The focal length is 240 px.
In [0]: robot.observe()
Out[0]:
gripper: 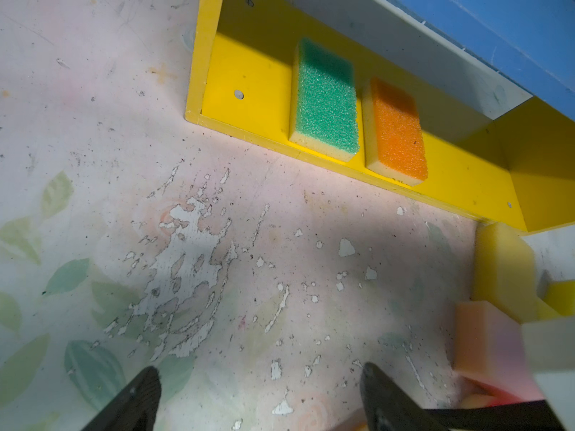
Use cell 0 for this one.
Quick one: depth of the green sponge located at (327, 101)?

~10.2 inches.

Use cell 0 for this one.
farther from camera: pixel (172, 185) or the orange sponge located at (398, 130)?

The orange sponge located at (398, 130).

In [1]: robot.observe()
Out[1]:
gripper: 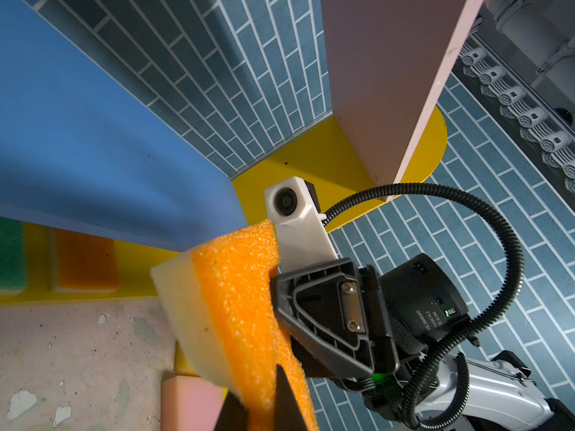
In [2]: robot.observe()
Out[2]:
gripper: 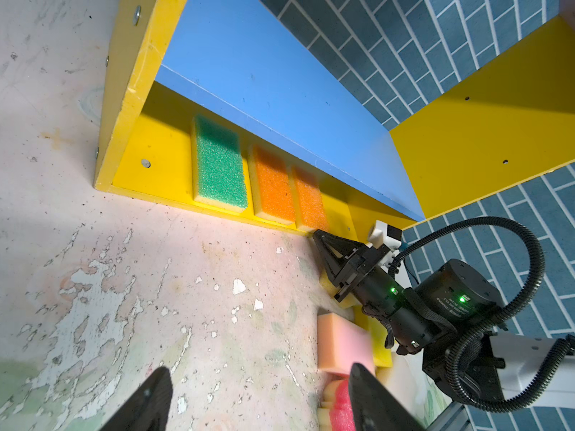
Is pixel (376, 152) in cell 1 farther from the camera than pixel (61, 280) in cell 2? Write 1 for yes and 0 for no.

1

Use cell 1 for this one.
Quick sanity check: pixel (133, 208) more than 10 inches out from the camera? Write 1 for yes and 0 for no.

0

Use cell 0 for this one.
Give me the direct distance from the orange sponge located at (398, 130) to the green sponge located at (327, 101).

~3.8 inches.

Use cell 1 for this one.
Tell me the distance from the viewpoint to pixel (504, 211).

~29.0 inches.

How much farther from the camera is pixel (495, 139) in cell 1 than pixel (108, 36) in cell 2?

19.1 inches.

